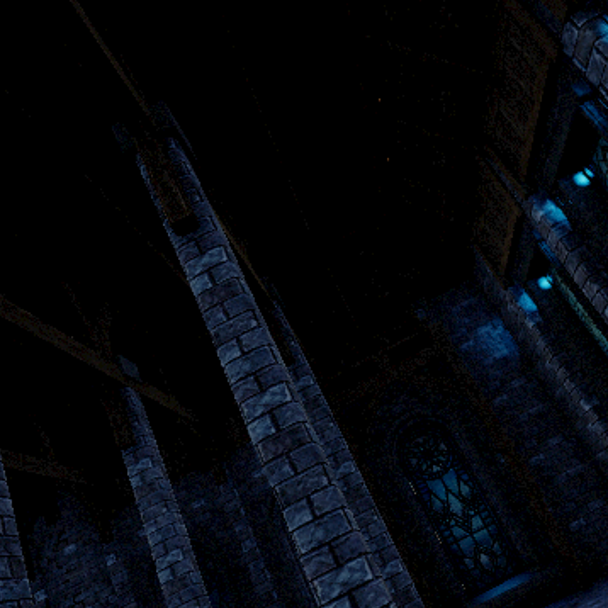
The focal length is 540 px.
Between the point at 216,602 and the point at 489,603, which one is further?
the point at 216,602

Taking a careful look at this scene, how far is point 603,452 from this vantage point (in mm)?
9978

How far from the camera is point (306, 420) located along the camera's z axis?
4.74m

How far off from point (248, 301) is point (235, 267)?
45cm

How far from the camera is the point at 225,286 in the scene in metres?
5.41

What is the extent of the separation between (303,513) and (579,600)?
24.7 feet

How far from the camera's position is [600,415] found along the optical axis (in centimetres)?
948

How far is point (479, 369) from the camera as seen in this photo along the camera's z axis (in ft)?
39.8

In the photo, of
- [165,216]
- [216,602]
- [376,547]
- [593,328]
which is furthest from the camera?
[216,602]

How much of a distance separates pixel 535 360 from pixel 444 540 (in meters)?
4.42

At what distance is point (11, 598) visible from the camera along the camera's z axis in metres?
4.72

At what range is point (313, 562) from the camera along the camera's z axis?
13.3 feet

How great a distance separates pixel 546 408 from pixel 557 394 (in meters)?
0.50

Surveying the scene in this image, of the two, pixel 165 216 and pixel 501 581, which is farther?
pixel 501 581

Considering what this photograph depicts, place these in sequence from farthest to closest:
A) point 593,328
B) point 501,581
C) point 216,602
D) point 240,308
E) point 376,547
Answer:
point 216,602 → point 501,581 → point 593,328 → point 376,547 → point 240,308

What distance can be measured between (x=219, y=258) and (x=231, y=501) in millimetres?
8248

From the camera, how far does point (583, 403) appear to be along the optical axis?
32.0ft

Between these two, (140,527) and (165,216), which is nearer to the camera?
(165,216)

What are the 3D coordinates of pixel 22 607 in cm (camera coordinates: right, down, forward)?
(-253, 275, 479)

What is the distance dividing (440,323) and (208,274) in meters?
7.97

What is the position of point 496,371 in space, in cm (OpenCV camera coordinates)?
(443, 156, 1202)

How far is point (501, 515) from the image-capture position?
34.7 feet

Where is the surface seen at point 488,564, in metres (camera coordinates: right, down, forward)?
(3.91, 5.54, 10.62)
